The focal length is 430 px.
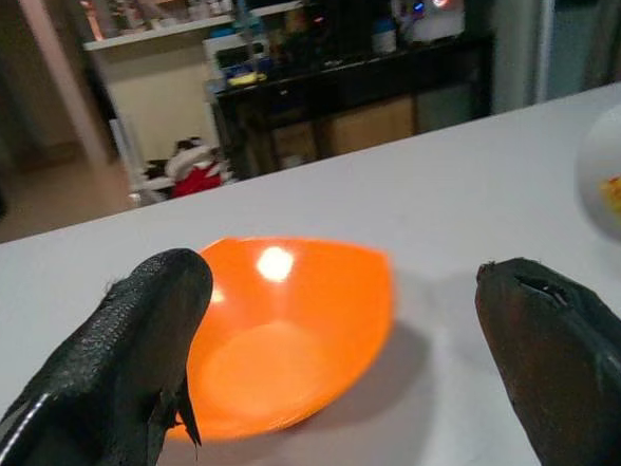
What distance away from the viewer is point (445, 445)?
0.23 m

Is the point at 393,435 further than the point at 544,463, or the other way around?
the point at 393,435

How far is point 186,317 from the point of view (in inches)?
3.41

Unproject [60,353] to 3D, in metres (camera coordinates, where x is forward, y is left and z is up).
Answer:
(0.062, 0.036, -0.017)

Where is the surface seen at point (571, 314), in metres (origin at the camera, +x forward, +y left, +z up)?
(0.070, -0.043, -0.013)

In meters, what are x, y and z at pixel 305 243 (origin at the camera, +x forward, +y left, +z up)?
(0.334, 0.003, -0.008)

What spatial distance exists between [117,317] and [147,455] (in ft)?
0.08

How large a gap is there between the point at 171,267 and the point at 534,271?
71mm

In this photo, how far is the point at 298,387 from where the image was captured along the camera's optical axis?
0.888 ft

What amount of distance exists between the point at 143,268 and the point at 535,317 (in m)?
0.07

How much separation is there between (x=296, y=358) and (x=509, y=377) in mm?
220

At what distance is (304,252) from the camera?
334 millimetres

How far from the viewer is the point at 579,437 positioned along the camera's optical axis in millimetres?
67

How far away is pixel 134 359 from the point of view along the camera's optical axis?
0.210 ft

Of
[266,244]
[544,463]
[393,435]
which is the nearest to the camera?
[544,463]

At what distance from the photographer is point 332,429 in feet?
0.81

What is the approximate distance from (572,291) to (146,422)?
0.246 ft

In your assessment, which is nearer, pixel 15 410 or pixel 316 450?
pixel 15 410

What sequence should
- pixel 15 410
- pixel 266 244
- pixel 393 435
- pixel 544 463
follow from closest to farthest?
pixel 15 410 < pixel 544 463 < pixel 393 435 < pixel 266 244

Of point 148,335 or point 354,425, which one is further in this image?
point 354,425

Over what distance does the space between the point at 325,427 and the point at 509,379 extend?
181 mm

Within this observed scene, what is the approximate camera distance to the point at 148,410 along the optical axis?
6.8 cm

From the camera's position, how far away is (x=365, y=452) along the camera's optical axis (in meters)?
0.23
